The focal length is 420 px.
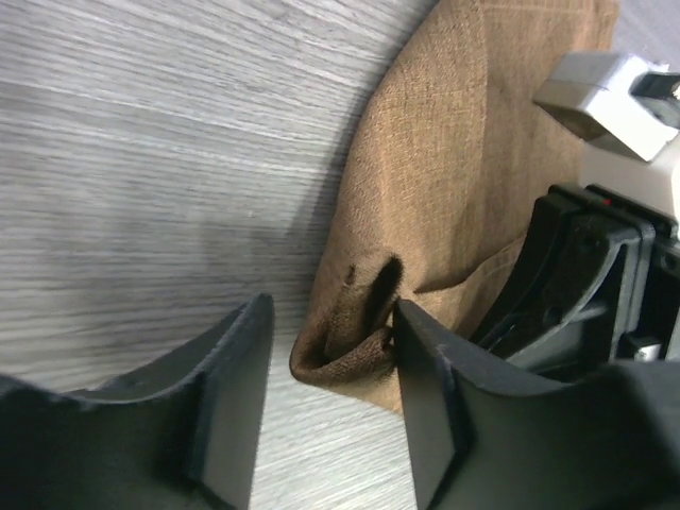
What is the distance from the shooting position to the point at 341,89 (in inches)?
6.39

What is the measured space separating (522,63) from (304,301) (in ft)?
0.605

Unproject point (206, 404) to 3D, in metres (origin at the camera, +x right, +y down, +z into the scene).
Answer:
(-0.024, 0.026, 0.075)

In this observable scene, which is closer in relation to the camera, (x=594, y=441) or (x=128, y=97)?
(x=594, y=441)

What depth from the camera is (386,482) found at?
21.3cm

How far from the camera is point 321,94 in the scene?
157 mm

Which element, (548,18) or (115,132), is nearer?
(115,132)

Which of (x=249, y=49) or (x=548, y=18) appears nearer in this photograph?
(x=249, y=49)

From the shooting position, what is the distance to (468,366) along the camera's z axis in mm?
86

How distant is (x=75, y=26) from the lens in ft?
0.354

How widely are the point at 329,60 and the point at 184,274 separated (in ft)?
0.312

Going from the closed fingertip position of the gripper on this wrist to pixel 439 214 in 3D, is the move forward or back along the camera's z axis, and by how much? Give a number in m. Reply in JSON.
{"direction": "forward", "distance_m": 0.052}

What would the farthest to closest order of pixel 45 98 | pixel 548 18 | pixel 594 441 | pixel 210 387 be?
pixel 548 18, pixel 45 98, pixel 210 387, pixel 594 441

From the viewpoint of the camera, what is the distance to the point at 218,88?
13.3 cm

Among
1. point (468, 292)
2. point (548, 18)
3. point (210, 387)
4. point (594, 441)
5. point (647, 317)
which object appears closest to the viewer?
point (594, 441)

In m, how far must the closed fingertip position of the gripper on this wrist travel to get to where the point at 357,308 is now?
0.010

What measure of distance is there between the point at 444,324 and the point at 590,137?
101 mm

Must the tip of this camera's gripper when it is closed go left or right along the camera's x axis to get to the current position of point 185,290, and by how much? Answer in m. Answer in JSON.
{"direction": "left", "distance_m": 0.047}

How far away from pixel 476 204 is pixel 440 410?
15.6 cm

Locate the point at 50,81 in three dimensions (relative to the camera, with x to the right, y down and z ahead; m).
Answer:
(-0.075, -0.045, 0.106)

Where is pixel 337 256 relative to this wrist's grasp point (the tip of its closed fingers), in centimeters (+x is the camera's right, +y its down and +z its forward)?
(0.2, -1.8, 0.4)

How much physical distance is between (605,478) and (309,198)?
0.440ft

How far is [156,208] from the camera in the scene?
0.414ft

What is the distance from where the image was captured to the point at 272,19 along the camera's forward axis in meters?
0.141

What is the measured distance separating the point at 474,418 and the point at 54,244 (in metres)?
0.112

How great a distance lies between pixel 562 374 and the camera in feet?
0.626

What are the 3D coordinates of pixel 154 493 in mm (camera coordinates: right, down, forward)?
(-27, 35, 61)
